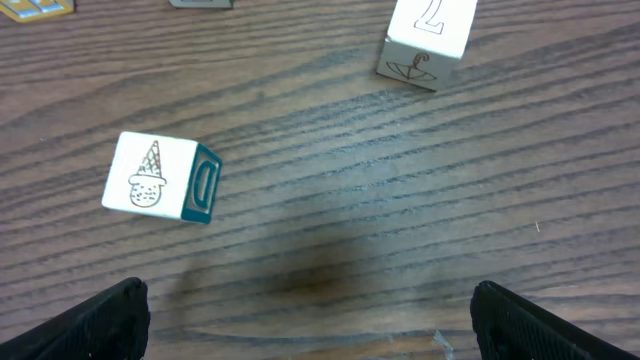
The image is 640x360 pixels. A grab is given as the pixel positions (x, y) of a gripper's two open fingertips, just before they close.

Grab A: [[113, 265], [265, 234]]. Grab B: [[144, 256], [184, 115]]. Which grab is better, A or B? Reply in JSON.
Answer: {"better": "B", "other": "slips"}

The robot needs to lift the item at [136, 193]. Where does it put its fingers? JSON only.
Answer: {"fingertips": [[96, 233], [258, 137]]}

